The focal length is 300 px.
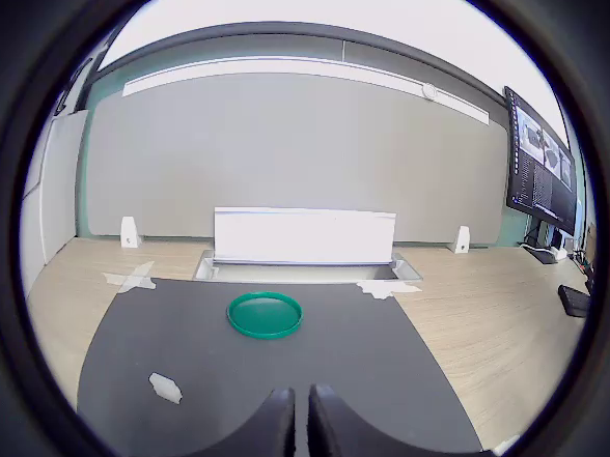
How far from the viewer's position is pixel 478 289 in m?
0.407

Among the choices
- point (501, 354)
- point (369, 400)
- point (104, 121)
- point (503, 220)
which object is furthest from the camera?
point (503, 220)

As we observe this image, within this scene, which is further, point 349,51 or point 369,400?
point 349,51

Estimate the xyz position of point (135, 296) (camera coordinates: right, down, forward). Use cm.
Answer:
(-23.1, 8.9, 31.6)

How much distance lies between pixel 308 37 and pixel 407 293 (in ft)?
1.584

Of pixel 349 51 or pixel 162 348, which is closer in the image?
pixel 162 348

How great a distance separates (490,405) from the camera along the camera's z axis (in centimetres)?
16.1

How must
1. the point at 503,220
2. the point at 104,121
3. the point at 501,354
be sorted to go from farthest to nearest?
the point at 503,220 > the point at 104,121 > the point at 501,354

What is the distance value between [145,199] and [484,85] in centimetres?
80.8

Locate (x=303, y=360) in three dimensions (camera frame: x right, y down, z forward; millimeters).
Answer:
(-2, 127, 260)

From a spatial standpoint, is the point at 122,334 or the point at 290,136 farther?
the point at 290,136

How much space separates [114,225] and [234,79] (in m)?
0.365

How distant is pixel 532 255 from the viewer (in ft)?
1.942

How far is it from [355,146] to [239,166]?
0.649ft

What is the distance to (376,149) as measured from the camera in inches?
19.22

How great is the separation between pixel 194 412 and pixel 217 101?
1.482 feet

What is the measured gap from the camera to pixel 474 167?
0.524 meters

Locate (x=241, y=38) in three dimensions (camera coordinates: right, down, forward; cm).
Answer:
(-12.4, -36.7, 40.6)

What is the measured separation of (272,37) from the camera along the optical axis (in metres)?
0.415

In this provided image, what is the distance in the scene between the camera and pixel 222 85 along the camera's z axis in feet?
1.370

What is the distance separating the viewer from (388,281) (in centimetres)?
43.1

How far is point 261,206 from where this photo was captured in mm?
493

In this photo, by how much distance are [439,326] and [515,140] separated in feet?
1.907
